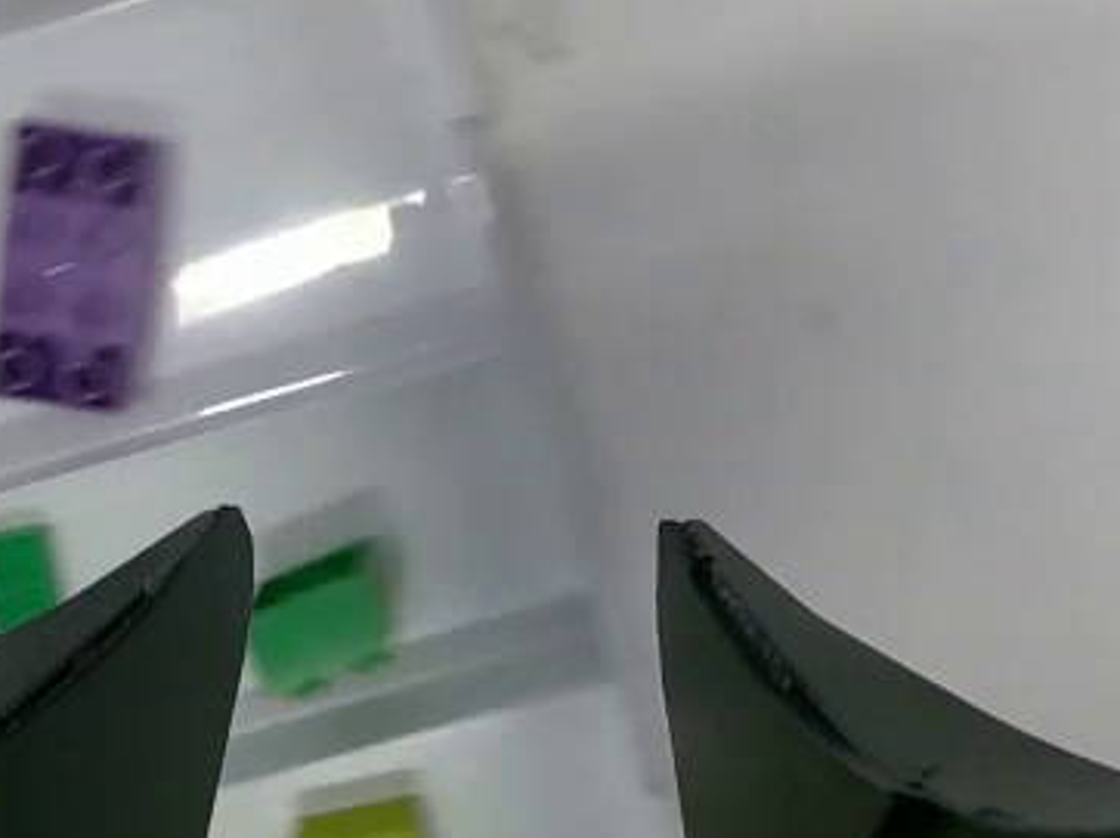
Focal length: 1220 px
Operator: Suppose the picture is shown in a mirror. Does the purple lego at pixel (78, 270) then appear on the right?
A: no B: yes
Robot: B
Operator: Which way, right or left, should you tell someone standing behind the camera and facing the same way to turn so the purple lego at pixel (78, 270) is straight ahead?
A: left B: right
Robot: A
